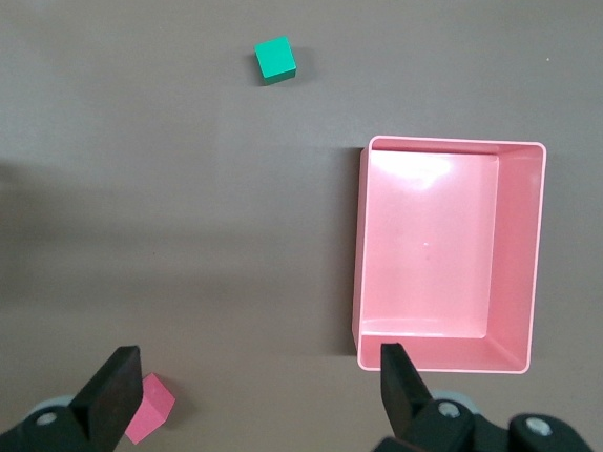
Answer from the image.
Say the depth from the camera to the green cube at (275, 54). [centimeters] 58.4 cm
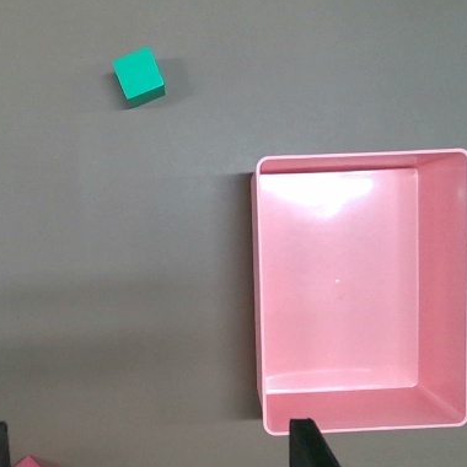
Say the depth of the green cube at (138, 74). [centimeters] 57.2 cm
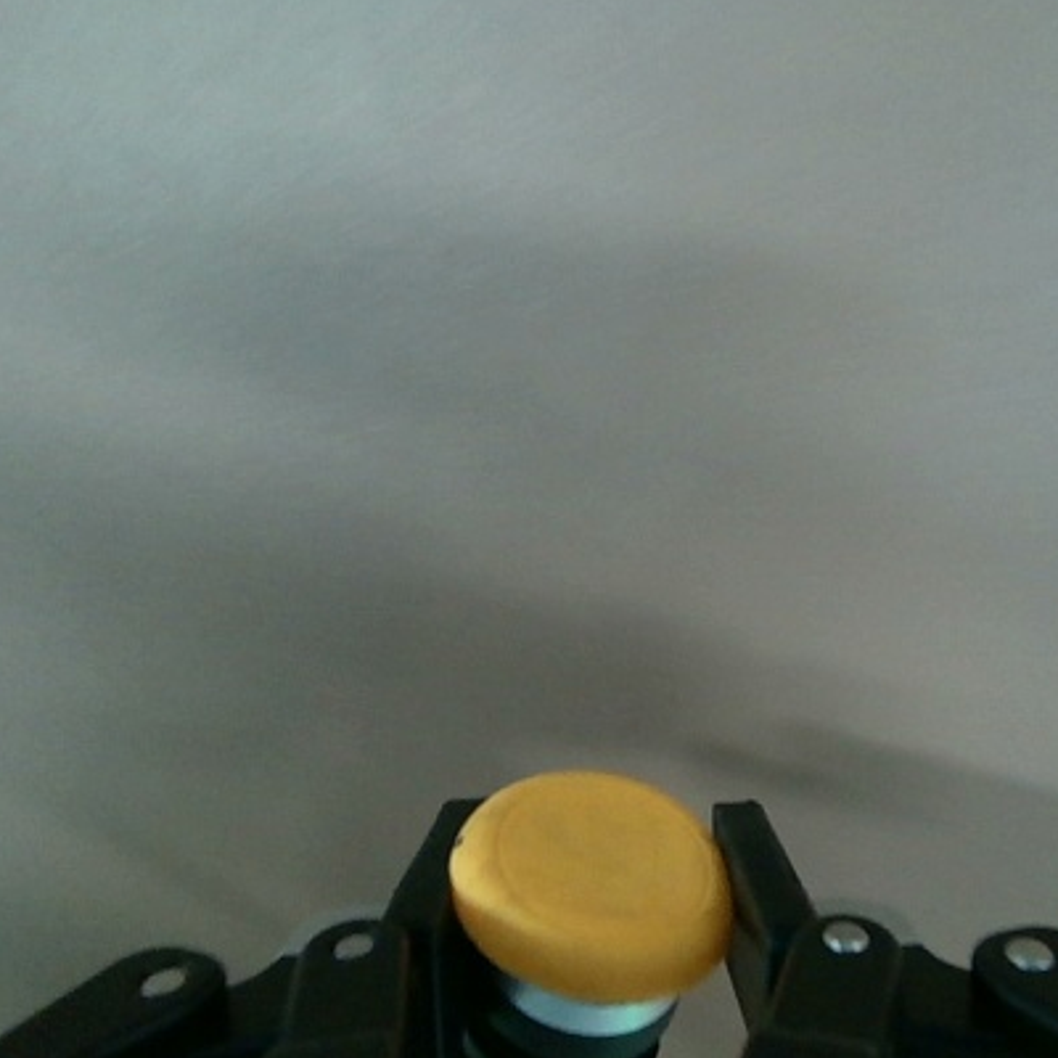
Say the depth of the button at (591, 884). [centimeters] 13.1 cm
